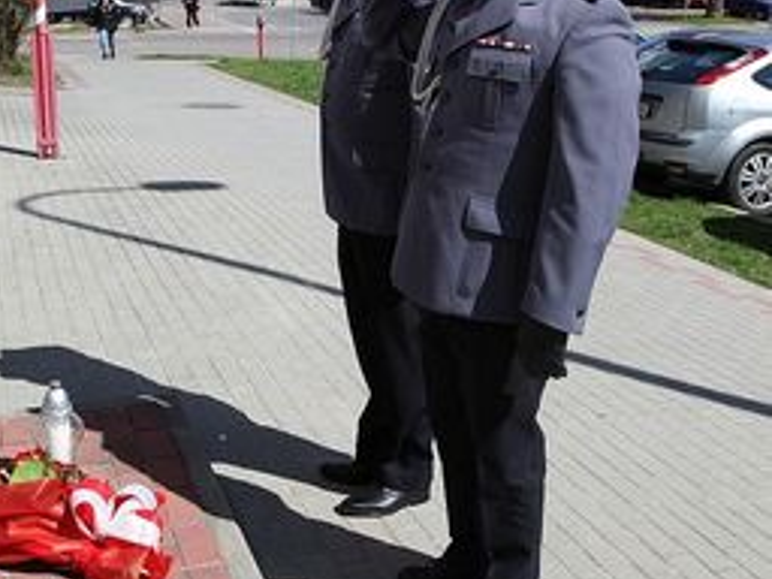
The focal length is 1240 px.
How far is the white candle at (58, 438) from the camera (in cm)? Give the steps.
Edges: (59, 417), (62, 466)
Physical size ≈ 16.7 cm
Size in pixels = √((62 - 59)² + (466 - 417)²) = 49 px
Distance from the camera = focal length · physical size / size in pixels = 1240 · 16.7 / 49 = 422.6 cm
